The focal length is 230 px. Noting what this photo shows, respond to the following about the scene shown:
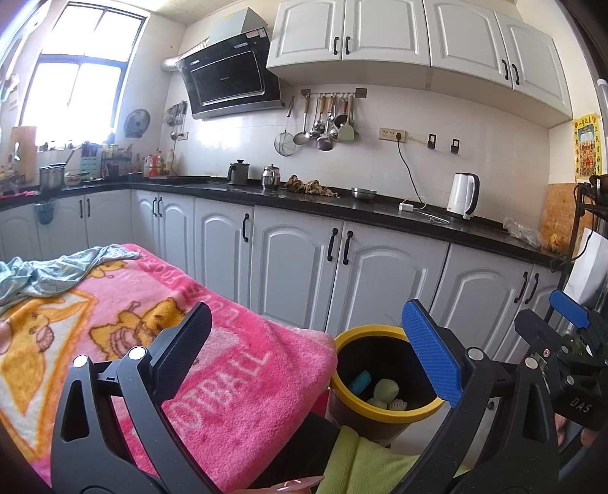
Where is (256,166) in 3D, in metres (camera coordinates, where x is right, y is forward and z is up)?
(-0.333, 1.579, 0.536)

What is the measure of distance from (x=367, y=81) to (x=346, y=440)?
1.56m

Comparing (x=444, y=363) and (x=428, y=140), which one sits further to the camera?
(x=428, y=140)

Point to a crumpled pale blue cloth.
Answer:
[46,272]

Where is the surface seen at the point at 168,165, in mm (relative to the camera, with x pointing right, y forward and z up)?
(-1257, 1836, 706)

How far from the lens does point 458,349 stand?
6.9 centimetres

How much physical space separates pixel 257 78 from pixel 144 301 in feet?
4.86

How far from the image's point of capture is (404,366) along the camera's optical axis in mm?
484

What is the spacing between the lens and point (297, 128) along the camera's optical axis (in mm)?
1402

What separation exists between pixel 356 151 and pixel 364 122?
0.19 metres

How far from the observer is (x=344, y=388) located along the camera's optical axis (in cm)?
33.2

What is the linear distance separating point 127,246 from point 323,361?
759 mm

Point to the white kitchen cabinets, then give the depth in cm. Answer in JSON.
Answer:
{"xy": [300, 262], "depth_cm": 94.7}

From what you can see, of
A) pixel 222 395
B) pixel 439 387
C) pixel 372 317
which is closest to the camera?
pixel 439 387

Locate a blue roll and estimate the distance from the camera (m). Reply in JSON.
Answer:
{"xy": [360, 381], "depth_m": 0.507}

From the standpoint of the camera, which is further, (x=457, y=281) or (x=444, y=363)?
(x=457, y=281)

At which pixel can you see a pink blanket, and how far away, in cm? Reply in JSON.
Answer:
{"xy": [236, 384], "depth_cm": 26.7}

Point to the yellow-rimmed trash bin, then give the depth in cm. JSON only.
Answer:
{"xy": [384, 410], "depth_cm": 28.3}

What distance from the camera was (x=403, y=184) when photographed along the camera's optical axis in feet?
4.00

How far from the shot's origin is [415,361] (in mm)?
462

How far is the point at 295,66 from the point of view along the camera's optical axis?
1.05m

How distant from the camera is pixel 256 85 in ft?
4.26
